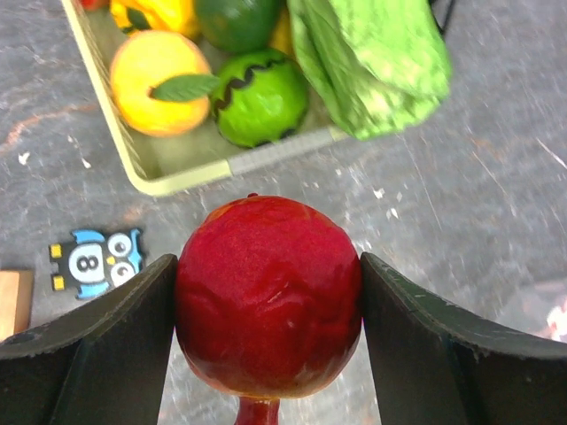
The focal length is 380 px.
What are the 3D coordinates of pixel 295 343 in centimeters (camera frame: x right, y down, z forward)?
(0.3, 3.7, 10.9)

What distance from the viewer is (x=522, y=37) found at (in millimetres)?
442

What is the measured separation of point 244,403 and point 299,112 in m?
0.219

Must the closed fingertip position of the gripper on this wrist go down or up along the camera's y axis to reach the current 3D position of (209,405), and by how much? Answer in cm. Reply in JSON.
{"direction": "down", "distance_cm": 14.6}

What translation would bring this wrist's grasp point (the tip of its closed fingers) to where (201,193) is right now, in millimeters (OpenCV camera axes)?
(-67, -36, 188)

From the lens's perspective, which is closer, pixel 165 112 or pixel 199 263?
pixel 199 263

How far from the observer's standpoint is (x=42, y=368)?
0.186ft

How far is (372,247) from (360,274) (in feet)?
0.808

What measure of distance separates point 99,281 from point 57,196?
0.080m

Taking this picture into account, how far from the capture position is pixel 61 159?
0.310m

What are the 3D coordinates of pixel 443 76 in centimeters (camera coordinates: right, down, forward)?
(9.0, -7.6, 21.7)

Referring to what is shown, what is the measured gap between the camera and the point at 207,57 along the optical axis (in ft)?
0.995

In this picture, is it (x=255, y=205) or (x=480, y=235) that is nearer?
(x=255, y=205)

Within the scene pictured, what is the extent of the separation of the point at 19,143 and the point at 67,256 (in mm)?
103

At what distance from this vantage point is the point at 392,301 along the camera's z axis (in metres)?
0.104

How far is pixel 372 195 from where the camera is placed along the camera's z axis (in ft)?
1.240

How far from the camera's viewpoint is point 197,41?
301 millimetres

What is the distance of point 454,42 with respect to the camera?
41.8 centimetres

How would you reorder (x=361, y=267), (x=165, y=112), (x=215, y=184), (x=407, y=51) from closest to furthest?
(x=361, y=267)
(x=407, y=51)
(x=165, y=112)
(x=215, y=184)

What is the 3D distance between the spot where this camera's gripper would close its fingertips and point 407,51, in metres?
0.139

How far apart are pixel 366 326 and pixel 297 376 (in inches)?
1.37

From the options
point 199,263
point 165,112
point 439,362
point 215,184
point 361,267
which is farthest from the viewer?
point 215,184

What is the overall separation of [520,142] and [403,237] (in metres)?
0.183

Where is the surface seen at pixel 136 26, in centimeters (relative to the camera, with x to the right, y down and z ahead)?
(-11.6, -14.7, 29.8)

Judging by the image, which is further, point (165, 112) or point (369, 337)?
point (165, 112)

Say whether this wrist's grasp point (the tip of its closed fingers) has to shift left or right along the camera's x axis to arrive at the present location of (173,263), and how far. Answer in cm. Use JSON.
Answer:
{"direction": "left", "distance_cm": 3.3}

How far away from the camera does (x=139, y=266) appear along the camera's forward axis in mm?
303
